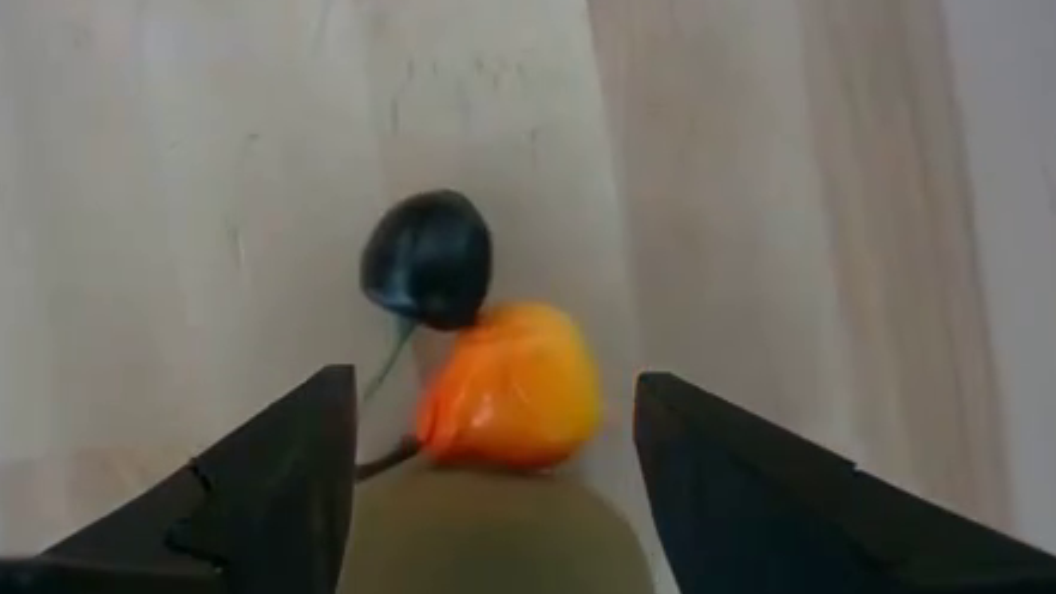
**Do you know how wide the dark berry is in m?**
0.024

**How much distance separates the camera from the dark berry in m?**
0.135

